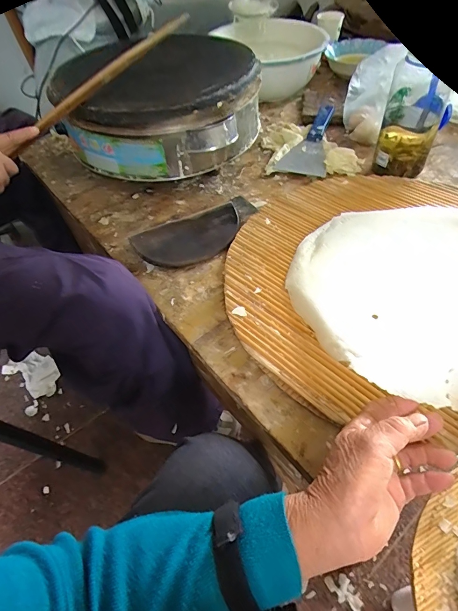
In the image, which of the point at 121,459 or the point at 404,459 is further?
the point at 121,459

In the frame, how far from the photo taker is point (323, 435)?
1.195 feet

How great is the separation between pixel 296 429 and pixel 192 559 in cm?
15.5

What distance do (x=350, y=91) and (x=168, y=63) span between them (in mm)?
389

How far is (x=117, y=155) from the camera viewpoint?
0.615 metres

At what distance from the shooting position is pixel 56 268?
1.419 ft

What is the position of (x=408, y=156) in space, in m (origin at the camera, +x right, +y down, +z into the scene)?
(0.307, -0.255, 0.615)

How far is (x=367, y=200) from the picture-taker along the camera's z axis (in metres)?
0.582

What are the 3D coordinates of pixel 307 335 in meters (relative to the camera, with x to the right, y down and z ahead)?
(0.093, 0.036, 0.426)

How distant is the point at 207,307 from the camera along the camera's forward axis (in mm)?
485

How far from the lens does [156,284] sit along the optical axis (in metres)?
0.519

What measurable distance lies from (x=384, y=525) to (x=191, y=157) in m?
0.577

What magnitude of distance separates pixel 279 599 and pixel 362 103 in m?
0.801

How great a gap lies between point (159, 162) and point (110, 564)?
0.565 metres

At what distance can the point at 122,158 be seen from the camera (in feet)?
2.016

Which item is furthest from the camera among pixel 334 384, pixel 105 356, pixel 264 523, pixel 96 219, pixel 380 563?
pixel 380 563

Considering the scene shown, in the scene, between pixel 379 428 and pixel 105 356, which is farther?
pixel 105 356

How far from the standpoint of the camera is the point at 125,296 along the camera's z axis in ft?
1.458

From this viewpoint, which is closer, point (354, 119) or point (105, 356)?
point (105, 356)

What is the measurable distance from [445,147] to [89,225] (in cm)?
68.6

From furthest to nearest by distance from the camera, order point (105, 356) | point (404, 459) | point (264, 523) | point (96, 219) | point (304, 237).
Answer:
point (96, 219) → point (304, 237) → point (105, 356) → point (404, 459) → point (264, 523)

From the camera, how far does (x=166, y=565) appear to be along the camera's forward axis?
264 mm

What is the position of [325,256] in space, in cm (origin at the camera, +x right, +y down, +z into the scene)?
(13.3, -6.8, 49.3)
